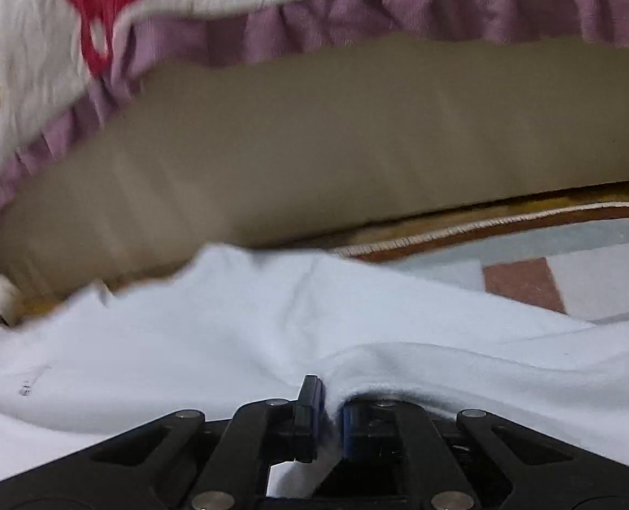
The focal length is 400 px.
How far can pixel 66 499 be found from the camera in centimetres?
4.8

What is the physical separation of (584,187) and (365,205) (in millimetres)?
201

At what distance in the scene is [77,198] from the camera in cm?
43.4

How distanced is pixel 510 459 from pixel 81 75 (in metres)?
0.45

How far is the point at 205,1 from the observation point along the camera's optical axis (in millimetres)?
264

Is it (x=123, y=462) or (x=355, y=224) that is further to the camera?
(x=355, y=224)

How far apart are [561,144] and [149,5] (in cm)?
34.1

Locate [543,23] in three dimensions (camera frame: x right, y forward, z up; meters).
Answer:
(0.153, 0.210, 0.164)

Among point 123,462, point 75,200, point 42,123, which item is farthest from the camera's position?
point 75,200

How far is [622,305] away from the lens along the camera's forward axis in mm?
178

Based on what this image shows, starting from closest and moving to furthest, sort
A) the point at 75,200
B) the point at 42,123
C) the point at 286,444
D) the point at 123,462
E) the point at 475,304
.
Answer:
the point at 123,462 → the point at 286,444 → the point at 475,304 → the point at 42,123 → the point at 75,200

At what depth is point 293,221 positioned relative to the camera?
38.6 centimetres

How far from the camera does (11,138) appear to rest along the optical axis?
0.38 metres

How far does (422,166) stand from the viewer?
0.33 metres

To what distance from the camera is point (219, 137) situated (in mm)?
355

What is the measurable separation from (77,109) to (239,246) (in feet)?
0.78

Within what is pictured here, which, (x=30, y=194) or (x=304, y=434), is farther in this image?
(x=30, y=194)

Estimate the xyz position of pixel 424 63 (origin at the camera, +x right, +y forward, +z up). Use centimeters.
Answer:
(8.2, 27.6, 14.8)

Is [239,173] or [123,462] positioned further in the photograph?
[239,173]

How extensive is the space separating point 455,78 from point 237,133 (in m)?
0.19

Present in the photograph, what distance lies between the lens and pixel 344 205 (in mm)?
364

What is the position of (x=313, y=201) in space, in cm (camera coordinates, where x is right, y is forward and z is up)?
(-0.1, 37.0, 4.9)

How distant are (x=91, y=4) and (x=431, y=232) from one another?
377 millimetres
